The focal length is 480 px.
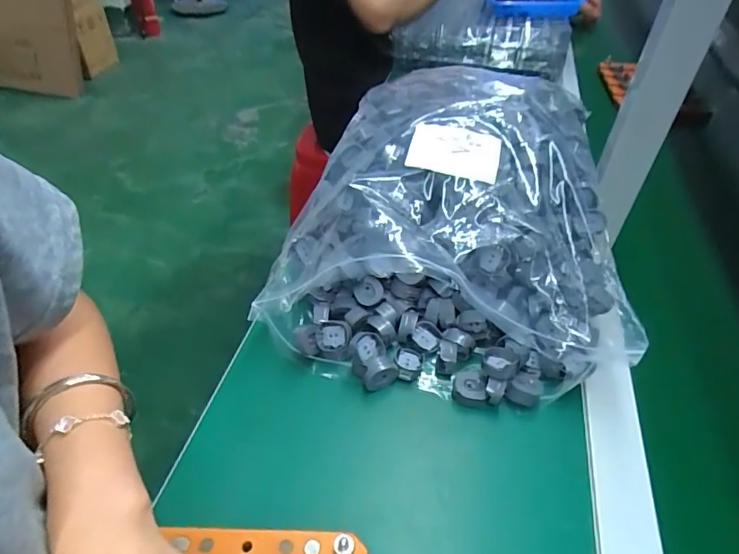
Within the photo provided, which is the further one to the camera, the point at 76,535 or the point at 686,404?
the point at 686,404

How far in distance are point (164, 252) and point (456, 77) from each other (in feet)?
4.943

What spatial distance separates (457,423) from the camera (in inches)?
14.80

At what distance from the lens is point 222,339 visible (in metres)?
1.360

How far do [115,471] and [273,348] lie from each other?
14.7 centimetres

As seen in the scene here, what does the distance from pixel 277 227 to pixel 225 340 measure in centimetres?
55.4

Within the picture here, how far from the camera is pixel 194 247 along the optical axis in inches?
70.52

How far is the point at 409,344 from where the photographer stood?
1.357 feet

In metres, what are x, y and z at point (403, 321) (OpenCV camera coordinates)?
(0.029, 0.038, 0.412)

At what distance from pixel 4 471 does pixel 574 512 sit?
329 mm

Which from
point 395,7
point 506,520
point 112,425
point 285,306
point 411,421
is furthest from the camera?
point 395,7

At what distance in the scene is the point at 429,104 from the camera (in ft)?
1.547

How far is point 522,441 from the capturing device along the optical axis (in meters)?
0.363

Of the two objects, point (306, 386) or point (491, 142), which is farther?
point (491, 142)

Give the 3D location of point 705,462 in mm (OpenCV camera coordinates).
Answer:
(673, 372, 953)

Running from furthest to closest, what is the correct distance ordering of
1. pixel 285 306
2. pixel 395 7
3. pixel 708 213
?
pixel 708 213 > pixel 395 7 > pixel 285 306

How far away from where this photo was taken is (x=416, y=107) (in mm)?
492

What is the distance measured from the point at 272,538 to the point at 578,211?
1.159ft

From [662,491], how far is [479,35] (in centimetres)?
97.6

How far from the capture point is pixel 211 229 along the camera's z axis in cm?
189.7

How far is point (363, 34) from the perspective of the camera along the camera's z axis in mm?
944

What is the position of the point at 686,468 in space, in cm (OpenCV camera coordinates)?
(64.4, 38.9, 96.7)

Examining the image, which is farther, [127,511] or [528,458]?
[528,458]
